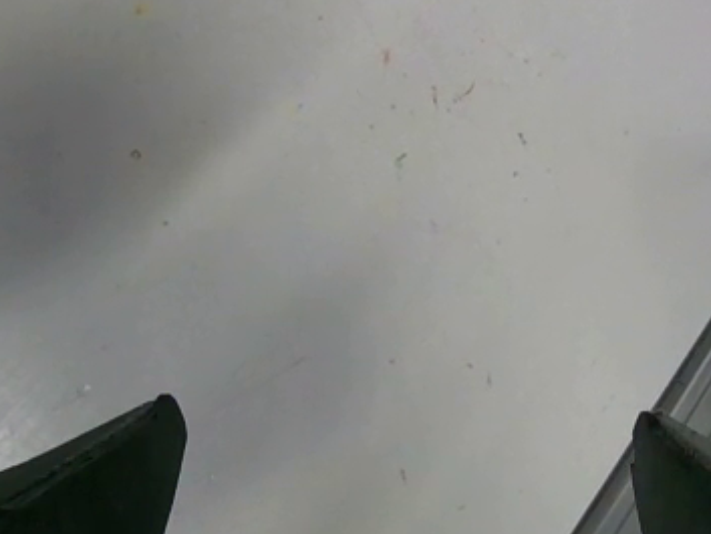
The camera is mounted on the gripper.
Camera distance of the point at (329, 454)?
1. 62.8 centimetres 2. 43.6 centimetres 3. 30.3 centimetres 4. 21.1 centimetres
3
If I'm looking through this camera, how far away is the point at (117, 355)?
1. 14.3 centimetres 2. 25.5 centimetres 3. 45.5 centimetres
2
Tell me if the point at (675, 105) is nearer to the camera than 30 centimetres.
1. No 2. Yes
1
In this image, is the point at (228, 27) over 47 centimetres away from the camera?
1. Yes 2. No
2
